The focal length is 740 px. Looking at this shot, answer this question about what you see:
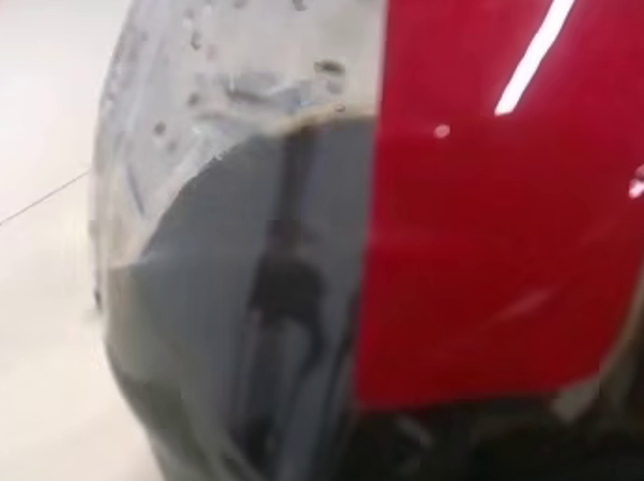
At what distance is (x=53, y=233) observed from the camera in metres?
0.302

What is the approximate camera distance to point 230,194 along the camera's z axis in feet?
0.458

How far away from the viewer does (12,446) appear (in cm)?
20.1

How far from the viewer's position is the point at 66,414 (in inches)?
8.38

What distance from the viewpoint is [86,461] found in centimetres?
19.7

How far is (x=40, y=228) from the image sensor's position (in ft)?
1.004

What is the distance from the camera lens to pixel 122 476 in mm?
192

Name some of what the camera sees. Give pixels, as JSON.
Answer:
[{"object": "red band", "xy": [510, 144]}]
